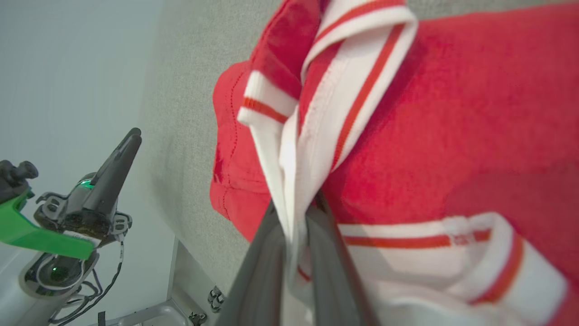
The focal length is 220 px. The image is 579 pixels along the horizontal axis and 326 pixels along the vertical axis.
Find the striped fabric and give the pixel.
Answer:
(344, 91)

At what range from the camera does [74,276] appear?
0.748ft

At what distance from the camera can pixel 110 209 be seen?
239 millimetres

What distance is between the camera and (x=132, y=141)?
0.880ft

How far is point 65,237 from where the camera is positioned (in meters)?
0.21

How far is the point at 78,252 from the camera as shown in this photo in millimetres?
220
